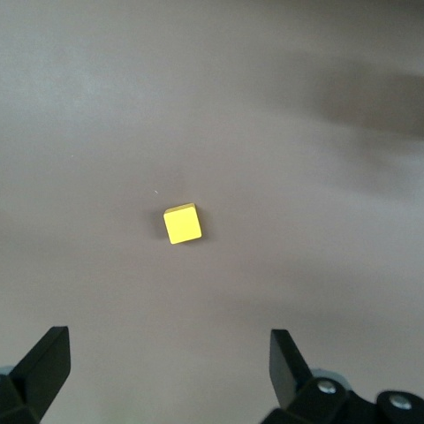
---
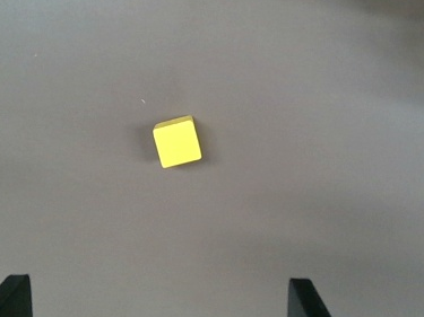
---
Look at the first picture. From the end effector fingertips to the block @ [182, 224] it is 36.7 cm.
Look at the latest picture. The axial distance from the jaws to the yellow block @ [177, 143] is 36.6 cm.
